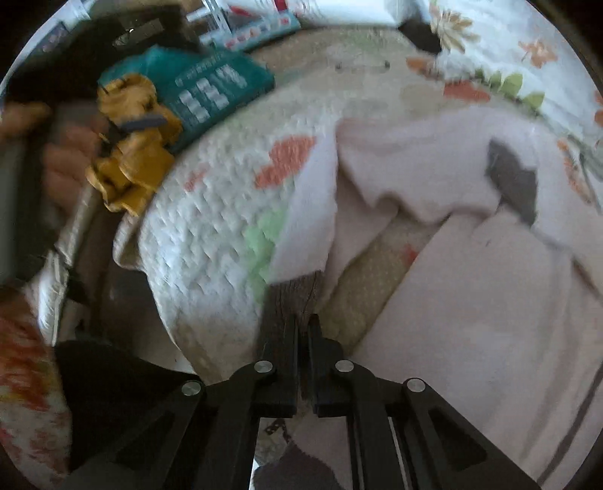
- If you measured from the camera, would the spot at <198, 303> or the pale pink small garment seen at <470, 241> be closer?
- The pale pink small garment seen at <470, 241>.
- If you measured from the camera, would the quilted heart-print mat seen at <211, 195> or the spot at <396, 129> be closer?
- The spot at <396, 129>.
- If you measured from the camera, would the spot at <349, 189> or the spot at <309, 304> be closer?
- The spot at <309, 304>.
- If you measured from the camera, would the spot at <421, 207> or the spot at <380, 80> be closer?
- The spot at <421, 207>.
- What is the depth value of the spot at <417, 370>? [cm]
- 10.7 cm.
- Could you work out the distance between the quilted heart-print mat seen at <211, 195> and the pale pink small garment seen at <470, 241>? [cm]
- 24.2 cm.
- Find the real distance, not the image one, between the spot at <349, 189> and the spot at <421, 207>. [cm]
- 5.7 cm.
